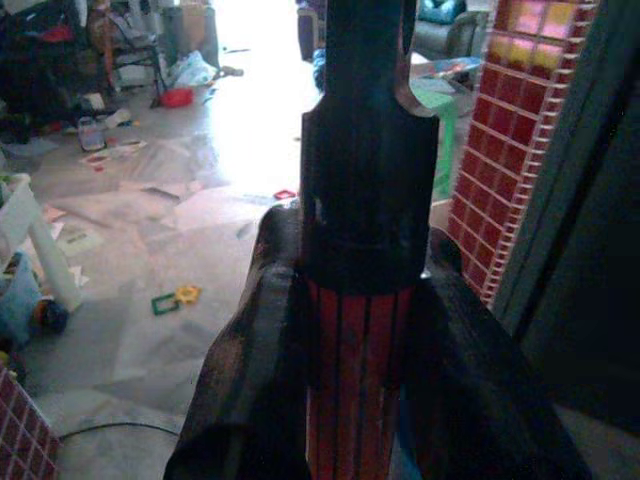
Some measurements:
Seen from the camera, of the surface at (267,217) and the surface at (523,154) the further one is the surface at (523,154).
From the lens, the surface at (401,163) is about 6 centimeters away.
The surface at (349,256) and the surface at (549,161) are 71 centimeters apart.
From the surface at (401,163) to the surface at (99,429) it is 108 centimeters.
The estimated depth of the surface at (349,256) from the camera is 7 centimeters.
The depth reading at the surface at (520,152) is 68 centimeters.
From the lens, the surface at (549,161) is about 66 centimeters away.
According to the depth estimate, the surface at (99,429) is 90 centimeters from the camera.
